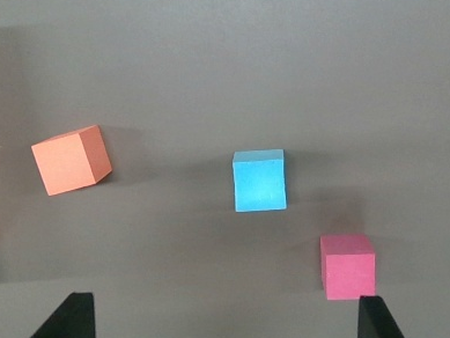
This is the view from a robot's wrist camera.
[request] Looking at the pink cube located at (x=347, y=255), how wide is it?
[reply] 6.2 centimetres
[request] Report the depth value at the pink cube located at (x=347, y=255).
[reply] 52.5 centimetres
[request] Could you tell me the width of the block located at (x=72, y=160)?
[reply] 7.7 centimetres
